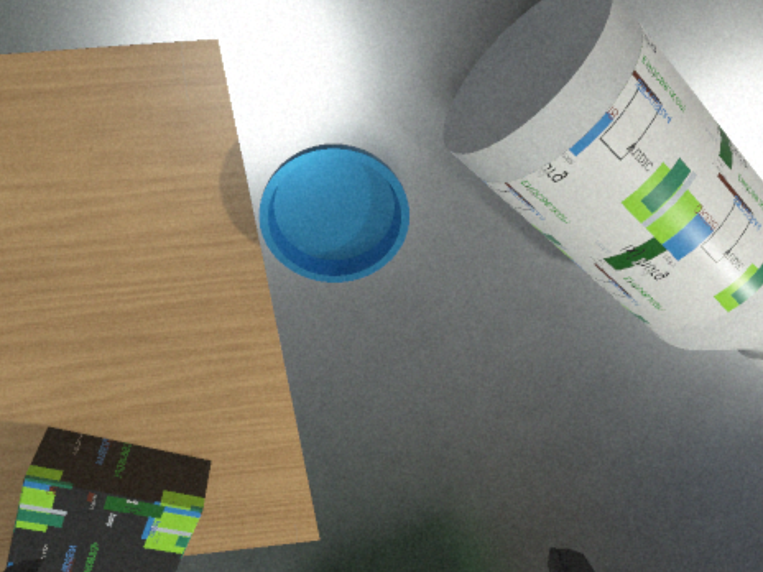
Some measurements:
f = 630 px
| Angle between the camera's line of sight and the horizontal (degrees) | 56 degrees |
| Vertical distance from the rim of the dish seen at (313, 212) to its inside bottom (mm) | 9 millimetres |
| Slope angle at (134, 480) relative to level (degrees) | 90 degrees |
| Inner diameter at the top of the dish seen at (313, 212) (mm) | 51 millimetres |
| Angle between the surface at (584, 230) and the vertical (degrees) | 54 degrees |
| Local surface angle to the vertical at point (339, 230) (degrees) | 90 degrees |
